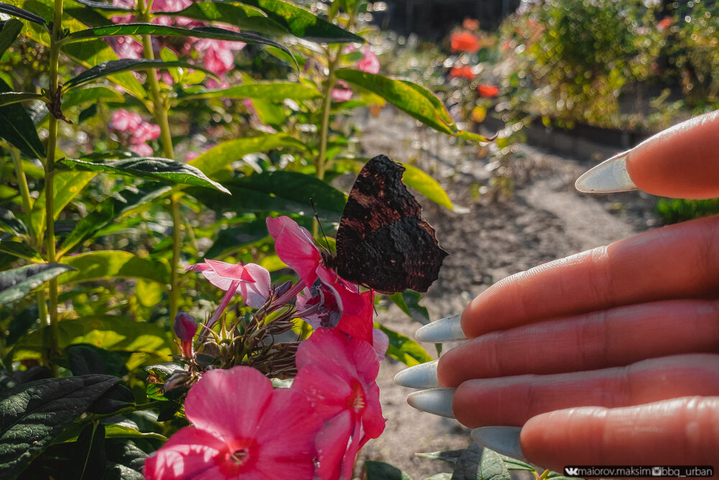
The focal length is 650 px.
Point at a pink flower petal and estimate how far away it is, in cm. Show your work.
Position in the image: (229, 401)
Endpoints: (185, 414), (272, 388)
Apparent size = √((272 − 185)² + (414 − 388)²) = 91 px
Actual size ≈ 1.8 cm
Distance = focal length × actual size / apparent size = 650 × 1.8 / 91 = 12.9 cm
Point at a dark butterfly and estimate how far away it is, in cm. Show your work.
Position in the image: (385, 234)
Endpoints: (367, 162), (399, 290)
Apparent size = √((399 − 367)² + (290 − 162)²) = 132 px
Actual size ≈ 3.5 cm
Distance = focal length × actual size / apparent size = 650 × 3.5 / 132 = 17.2 cm
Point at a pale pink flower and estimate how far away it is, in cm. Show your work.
Position in the image: (313, 265)
Endpoints: (268, 218), (356, 313)
Apparent size = √((356 − 268)² + (313 − 218)²) = 129 px
Actual size ≈ 3.1 cm
Distance = focal length × actual size / apparent size = 650 × 3.1 / 129 = 15.6 cm
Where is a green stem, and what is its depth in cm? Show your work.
Position in the image: (168, 153)
Endpoints: (149, 2), (175, 315)
Apparent size = √((175 − 149)² + (315 − 2)²) = 314 px
Actual size ≈ 11.4 cm
Distance = focal length × actual size / apparent size = 650 × 11.4 / 314 = 23.6 cm
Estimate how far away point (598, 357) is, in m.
0.20
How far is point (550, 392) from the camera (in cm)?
18.2
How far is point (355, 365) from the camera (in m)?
0.15
